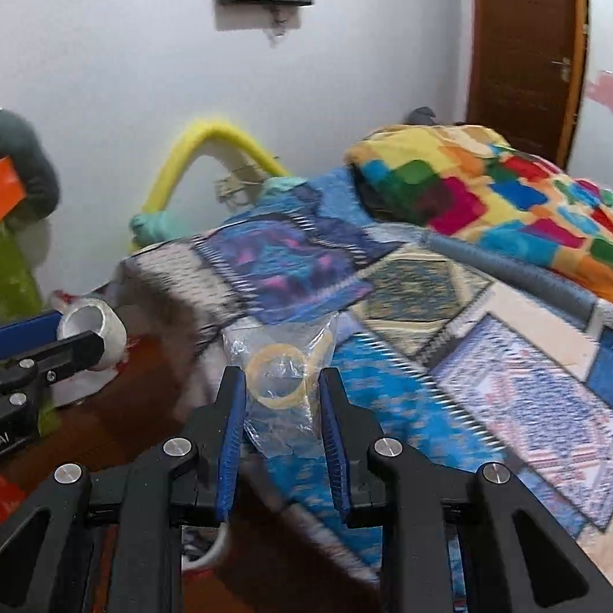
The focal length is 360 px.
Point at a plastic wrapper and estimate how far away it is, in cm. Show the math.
Pixel: (281, 359)
Edges: (279, 324), (295, 454)
Size in pixels = √((295 − 279)² + (454 − 324)²) = 131 px
Physical size ≈ 4.8 cm
Distance from the camera = focal length × physical size / size in pixels = 360 × 4.8 / 131 = 13.2 cm
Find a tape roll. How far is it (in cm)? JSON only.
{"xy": [88, 314], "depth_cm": 18.7}
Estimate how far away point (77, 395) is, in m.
0.89
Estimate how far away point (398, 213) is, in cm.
80.1
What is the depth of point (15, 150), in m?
0.57
